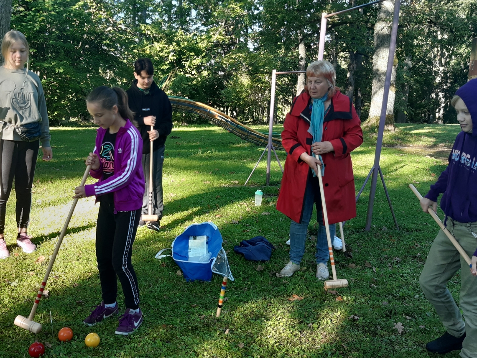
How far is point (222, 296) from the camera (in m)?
3.29
